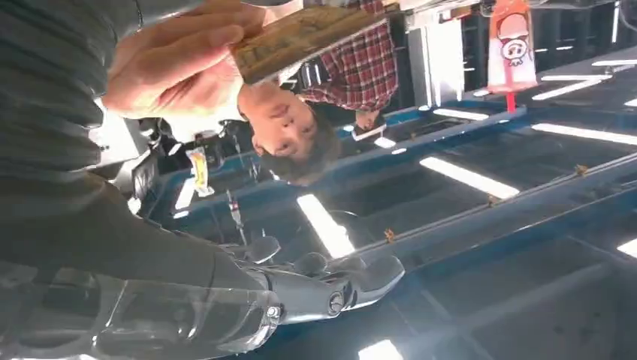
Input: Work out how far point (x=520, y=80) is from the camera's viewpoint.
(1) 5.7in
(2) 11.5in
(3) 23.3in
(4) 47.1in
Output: 3
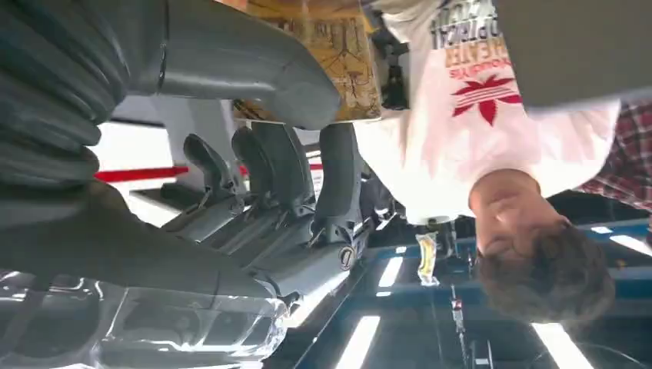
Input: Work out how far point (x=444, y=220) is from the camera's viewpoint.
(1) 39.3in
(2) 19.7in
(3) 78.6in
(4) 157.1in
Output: 3
